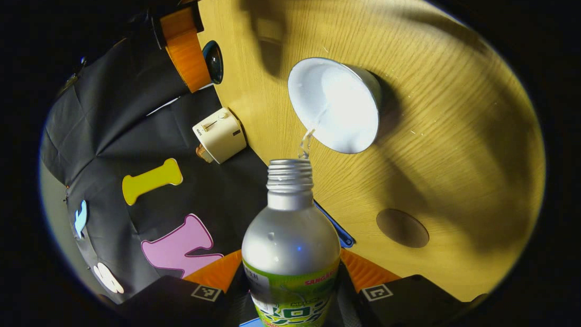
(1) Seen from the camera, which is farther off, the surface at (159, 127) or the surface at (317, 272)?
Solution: the surface at (159, 127)
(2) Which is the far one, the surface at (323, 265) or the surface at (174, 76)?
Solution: the surface at (174, 76)
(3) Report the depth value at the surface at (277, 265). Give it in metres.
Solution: 0.072 metres
